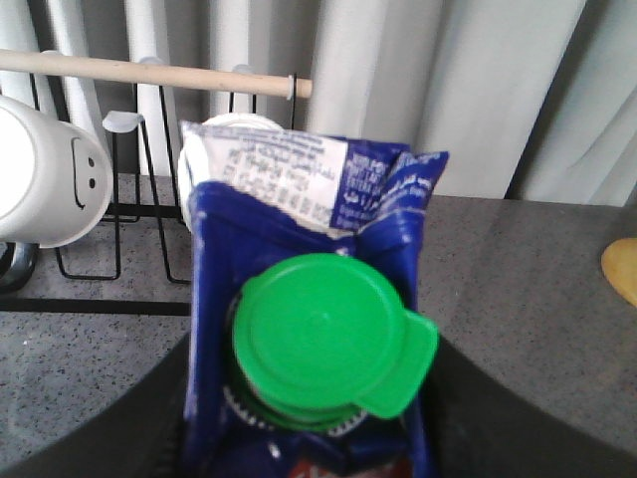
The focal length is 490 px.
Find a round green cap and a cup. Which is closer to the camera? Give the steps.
Round green cap: pixel (328, 344), depth ≈ 7.7 cm
Cup: pixel (56, 169), depth ≈ 28.1 cm
Compare the depths: 7.7 < 28.1
Closer: round green cap
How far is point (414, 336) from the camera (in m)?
0.080
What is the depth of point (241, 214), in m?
0.086
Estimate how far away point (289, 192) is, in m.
0.091
